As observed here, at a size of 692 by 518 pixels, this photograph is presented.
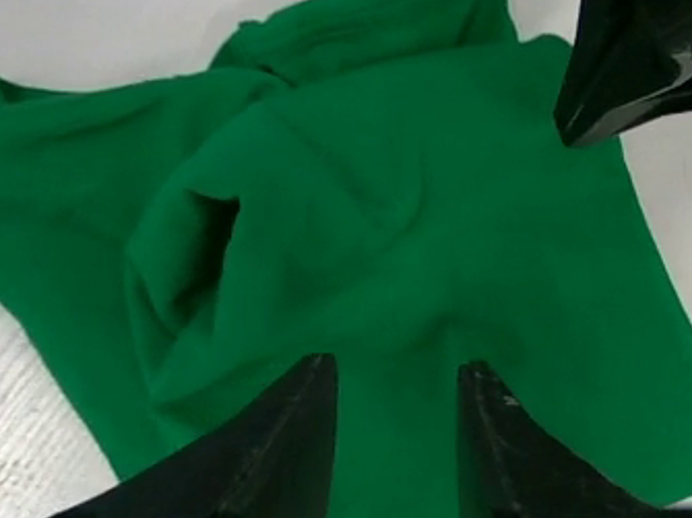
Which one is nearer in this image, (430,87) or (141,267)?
(141,267)

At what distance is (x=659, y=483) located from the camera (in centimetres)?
26.5

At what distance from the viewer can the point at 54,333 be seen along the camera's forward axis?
264 mm

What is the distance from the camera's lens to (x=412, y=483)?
0.24 metres

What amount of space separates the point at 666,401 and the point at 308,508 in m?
0.19

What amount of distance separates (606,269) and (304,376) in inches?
7.09

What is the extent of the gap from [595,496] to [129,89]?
0.22 metres

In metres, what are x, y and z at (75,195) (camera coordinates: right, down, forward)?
(-0.084, -0.020, 0.262)

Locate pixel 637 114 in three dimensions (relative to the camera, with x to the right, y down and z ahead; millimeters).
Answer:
(81, -40, 220)

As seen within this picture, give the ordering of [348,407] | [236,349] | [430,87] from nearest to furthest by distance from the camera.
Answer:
[236,349] → [348,407] → [430,87]

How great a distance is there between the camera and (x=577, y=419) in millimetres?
260

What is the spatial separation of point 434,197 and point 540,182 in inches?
1.67

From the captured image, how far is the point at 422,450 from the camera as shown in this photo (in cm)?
24.1

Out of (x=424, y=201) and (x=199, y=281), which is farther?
(x=424, y=201)

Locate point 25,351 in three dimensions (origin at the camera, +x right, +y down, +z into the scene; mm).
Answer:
(-103, 30, 270)

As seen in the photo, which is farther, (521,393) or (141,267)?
(521,393)

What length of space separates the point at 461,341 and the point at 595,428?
5.4 cm

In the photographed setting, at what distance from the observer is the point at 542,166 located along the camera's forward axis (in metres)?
0.28

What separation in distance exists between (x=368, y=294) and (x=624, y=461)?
0.10 meters

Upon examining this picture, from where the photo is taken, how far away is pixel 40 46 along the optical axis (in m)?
0.29

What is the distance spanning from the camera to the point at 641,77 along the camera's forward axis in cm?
18.5

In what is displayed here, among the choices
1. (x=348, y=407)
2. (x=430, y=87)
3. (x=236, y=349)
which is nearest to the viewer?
(x=236, y=349)

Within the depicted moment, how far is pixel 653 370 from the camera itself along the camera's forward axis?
0.896 ft
